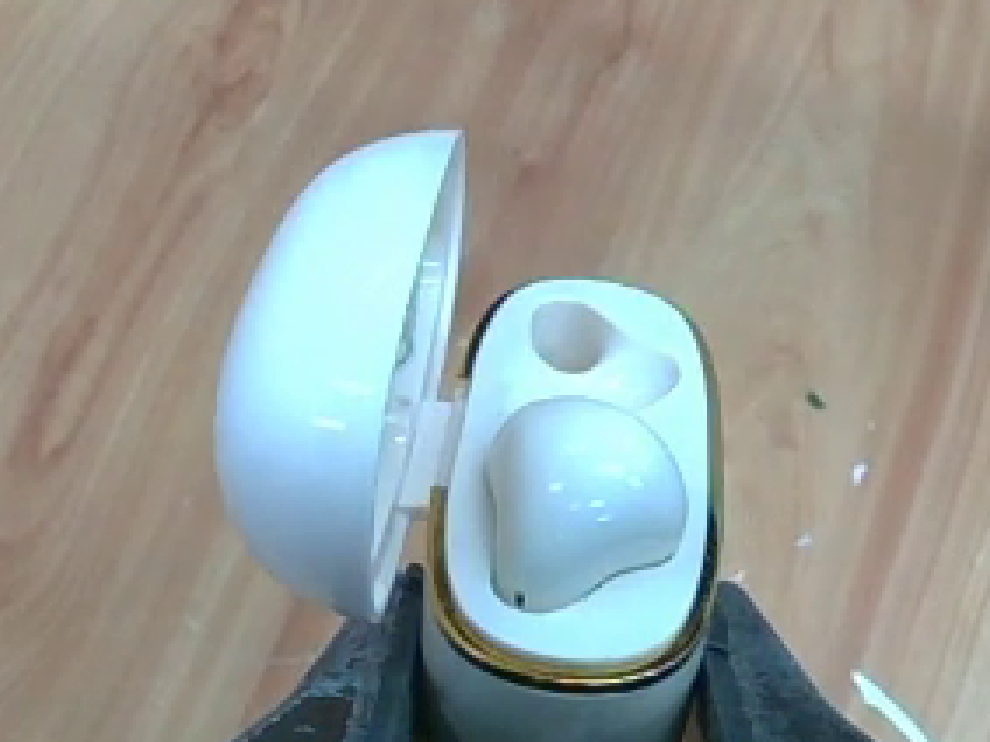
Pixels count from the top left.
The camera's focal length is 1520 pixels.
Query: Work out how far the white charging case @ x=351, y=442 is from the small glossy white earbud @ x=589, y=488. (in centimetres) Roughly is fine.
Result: 2 centimeters
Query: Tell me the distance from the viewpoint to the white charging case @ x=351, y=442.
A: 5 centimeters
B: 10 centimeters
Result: B
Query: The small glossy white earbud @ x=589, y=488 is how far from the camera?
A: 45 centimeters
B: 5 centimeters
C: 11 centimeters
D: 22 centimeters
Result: C
